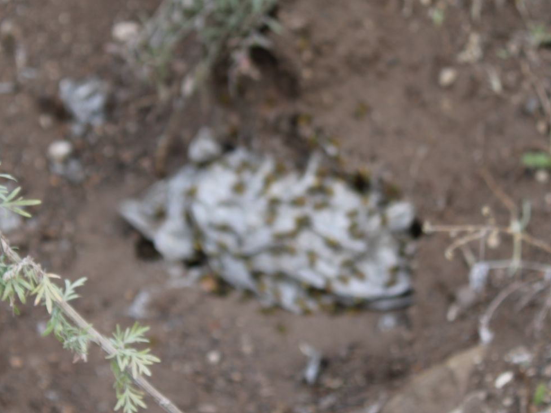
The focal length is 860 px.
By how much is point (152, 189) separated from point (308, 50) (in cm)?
78

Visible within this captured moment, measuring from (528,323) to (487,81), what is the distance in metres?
0.91

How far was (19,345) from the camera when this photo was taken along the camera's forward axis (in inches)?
111

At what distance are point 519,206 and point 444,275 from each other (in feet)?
1.10

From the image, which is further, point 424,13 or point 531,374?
point 424,13

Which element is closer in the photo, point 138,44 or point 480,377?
point 480,377

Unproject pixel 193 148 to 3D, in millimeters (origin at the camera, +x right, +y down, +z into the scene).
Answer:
(-302, -214, 3155)

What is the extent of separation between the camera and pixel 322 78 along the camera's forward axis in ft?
9.97

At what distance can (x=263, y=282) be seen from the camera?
9.98ft

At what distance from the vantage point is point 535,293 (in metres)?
2.68

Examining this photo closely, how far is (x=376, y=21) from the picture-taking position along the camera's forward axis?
309 centimetres

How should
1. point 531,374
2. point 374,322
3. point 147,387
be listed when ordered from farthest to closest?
1. point 374,322
2. point 531,374
3. point 147,387

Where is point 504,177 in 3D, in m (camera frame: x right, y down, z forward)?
(0.78, -0.10, 2.95)

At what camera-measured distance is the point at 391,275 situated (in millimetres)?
2970

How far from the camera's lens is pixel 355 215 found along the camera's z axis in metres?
3.02

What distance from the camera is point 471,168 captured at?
2.97 m

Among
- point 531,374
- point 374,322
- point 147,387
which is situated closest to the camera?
point 147,387

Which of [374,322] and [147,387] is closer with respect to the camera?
[147,387]

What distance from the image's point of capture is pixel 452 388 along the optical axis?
2.52 meters

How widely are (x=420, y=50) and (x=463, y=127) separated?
0.32 metres

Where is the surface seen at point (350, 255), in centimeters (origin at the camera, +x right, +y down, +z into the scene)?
(26, 17, 301)

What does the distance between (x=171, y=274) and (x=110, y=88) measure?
830 mm

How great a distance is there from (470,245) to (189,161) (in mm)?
1058
